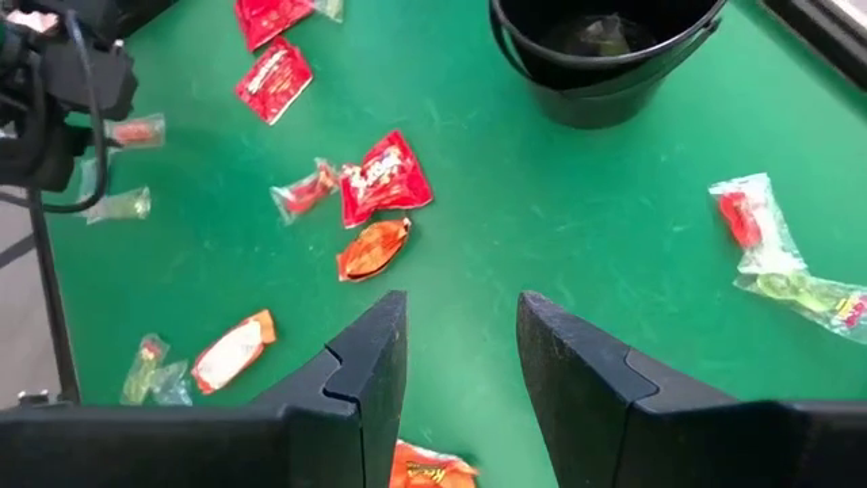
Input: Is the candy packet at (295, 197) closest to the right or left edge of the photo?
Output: left
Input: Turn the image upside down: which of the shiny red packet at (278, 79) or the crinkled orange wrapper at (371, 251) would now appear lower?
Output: the shiny red packet
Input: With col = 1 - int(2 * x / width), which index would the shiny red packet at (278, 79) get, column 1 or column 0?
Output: column 1
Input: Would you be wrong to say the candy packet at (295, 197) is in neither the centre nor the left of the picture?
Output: yes
